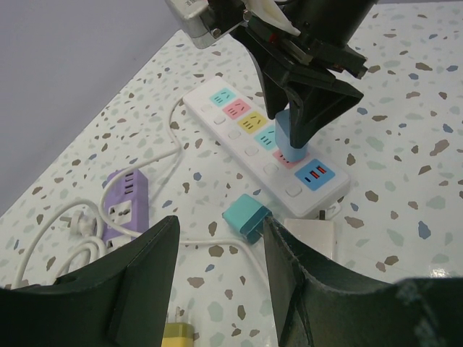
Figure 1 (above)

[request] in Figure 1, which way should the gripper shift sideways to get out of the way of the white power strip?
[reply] left
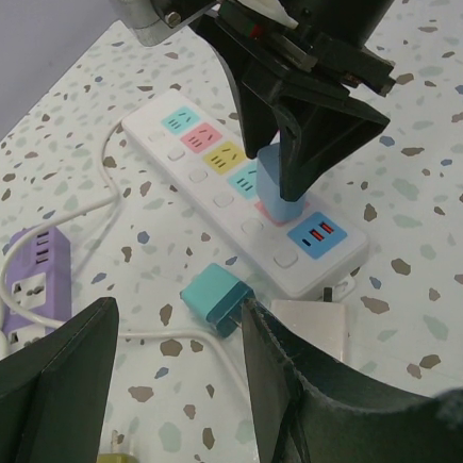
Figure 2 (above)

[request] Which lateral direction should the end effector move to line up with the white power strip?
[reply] right
